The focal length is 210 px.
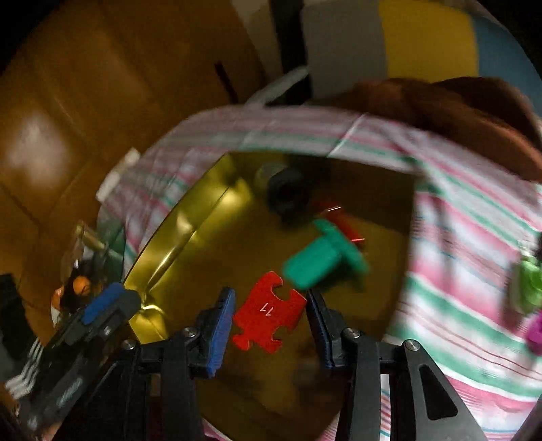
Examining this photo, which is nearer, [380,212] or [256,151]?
[380,212]

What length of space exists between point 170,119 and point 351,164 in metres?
0.956

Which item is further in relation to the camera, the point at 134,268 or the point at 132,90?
the point at 132,90

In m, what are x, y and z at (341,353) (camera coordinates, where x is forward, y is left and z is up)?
(0.068, -0.028, -0.045)

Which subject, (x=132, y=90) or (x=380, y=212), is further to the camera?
(x=132, y=90)

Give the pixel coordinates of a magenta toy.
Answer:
(537, 331)

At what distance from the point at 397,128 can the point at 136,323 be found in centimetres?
51.3

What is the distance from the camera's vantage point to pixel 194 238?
0.293 metres

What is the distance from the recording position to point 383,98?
0.289 m

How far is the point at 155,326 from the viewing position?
23.3 centimetres

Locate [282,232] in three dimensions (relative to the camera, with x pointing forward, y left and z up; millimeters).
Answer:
(247, -15, 5)

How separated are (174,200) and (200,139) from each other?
0.786 feet

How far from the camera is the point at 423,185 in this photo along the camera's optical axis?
0.690 feet

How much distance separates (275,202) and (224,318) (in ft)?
0.547

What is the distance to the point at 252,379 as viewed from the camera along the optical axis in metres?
0.166

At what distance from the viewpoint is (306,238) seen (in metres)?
0.231

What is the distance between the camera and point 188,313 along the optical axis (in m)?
0.229

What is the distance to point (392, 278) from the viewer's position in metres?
0.172

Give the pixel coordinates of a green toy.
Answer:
(529, 285)
